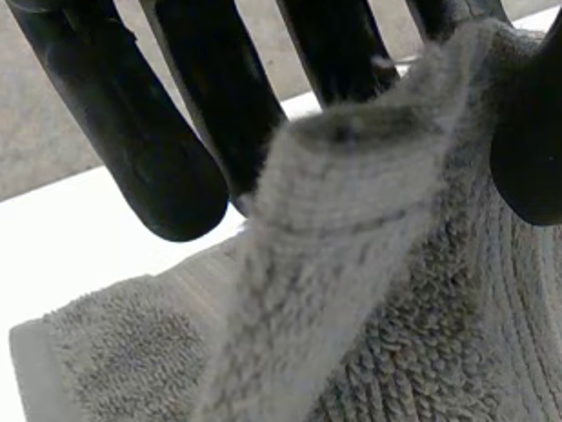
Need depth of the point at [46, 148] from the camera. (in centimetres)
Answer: The range from the camera to the point at [46, 148] is 61.2 cm.
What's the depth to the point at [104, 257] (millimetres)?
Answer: The point at [104, 257] sits 485 mm from the camera.
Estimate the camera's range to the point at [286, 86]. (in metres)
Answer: The camera is separated from the point at [286, 86] by 0.678 m.
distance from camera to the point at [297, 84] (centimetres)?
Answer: From the lens, the point at [297, 84] is about 68.1 cm away.
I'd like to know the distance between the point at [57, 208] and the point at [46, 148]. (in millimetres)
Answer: Straight-line distance, the point at [57, 208] to the point at [46, 148]: 66 mm.
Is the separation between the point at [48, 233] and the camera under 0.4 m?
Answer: No
